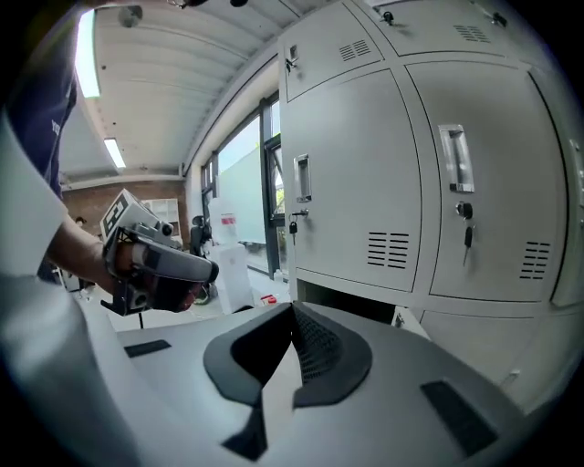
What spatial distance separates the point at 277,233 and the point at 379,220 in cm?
135.4

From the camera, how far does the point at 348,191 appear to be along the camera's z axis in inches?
9.19

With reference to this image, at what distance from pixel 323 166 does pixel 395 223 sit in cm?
17.0

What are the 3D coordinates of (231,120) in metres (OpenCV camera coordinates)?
(-0.877, -1.615, 1.567)

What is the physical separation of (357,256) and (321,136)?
25.0 centimetres

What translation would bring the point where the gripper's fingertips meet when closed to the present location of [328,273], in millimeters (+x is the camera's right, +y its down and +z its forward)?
(84, 34, 178)

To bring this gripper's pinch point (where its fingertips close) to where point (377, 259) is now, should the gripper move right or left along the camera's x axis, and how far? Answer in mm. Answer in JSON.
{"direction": "right", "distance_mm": 154}

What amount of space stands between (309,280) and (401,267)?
20.0 centimetres

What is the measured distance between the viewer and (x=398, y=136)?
6.26 inches

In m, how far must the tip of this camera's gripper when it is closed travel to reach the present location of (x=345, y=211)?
0.195

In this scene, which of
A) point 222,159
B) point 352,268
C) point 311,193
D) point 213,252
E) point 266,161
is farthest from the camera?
point 222,159

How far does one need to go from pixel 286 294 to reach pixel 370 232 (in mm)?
995

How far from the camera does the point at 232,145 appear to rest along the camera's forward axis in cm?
194.8

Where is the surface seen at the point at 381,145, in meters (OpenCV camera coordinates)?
(0.147, -0.143, 0.180)

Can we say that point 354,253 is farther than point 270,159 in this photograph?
No

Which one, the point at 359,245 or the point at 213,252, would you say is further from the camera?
the point at 213,252

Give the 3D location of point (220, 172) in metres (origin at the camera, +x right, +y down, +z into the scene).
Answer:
(-1.363, -1.138, 2.324)

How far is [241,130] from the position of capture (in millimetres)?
1729

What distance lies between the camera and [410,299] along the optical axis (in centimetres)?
17.8

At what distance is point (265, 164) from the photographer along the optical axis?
1.378m

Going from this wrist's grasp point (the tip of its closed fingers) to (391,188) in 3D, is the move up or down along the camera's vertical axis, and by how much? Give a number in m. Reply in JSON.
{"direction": "up", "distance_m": 0.123}

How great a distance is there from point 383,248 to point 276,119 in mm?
1756

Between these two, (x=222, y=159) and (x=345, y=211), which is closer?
(x=345, y=211)

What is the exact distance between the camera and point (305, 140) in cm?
27.5

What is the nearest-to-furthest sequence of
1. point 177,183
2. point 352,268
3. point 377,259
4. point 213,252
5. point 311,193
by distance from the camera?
point 377,259 → point 352,268 → point 311,193 → point 213,252 → point 177,183

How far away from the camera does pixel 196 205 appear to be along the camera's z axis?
2.839 m

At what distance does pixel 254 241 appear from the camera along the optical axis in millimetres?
1797
